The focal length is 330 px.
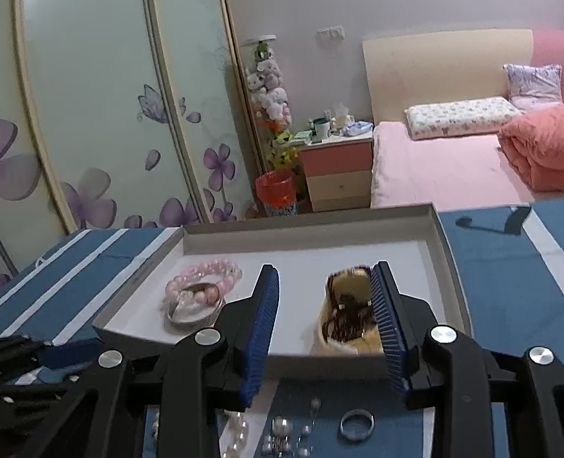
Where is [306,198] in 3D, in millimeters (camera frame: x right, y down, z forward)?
(162, -207, 2223)

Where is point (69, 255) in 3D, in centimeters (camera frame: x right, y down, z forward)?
(-40.6, 6.2, 54.0)

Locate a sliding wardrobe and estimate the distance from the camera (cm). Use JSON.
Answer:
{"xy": [84, 55], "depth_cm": 99.8}

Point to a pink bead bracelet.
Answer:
[205, 276]

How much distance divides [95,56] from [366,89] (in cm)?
165.1

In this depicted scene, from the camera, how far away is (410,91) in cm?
185.6

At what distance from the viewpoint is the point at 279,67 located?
2.098m

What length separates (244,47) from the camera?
80.21 inches

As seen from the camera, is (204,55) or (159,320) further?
(204,55)

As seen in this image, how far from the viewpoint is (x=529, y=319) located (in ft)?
0.663

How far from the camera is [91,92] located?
3.499ft

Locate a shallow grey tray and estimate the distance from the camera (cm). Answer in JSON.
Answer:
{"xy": [450, 271], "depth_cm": 25.7}

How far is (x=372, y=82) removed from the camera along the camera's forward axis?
1.910 meters

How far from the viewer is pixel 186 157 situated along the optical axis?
5.381 feet

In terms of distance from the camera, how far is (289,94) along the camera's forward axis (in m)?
2.170

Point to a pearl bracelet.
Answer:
(235,432)

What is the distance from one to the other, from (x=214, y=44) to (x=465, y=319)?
214.6 cm

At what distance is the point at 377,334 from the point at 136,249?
1.349 feet

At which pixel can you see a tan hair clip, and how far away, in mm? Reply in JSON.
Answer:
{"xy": [350, 314], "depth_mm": 253}

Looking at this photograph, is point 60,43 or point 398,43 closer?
point 60,43

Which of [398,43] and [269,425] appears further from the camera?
[398,43]

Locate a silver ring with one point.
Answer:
(357,425)

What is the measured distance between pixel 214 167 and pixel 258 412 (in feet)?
5.869
